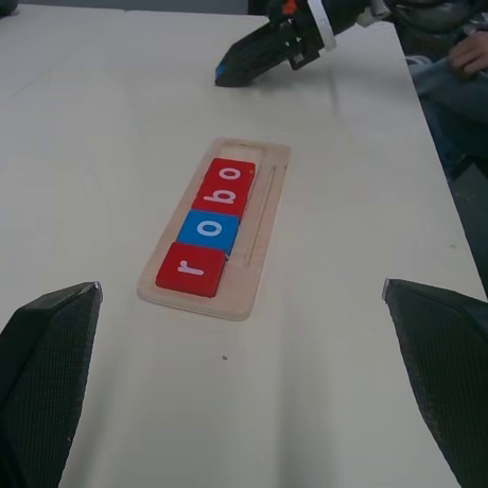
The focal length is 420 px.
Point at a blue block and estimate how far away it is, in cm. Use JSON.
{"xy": [205, 228], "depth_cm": 26.2}
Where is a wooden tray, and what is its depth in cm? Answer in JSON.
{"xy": [233, 301], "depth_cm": 22.3}
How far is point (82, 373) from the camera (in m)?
0.09
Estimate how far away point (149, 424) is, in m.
0.18
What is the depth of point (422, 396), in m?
0.09
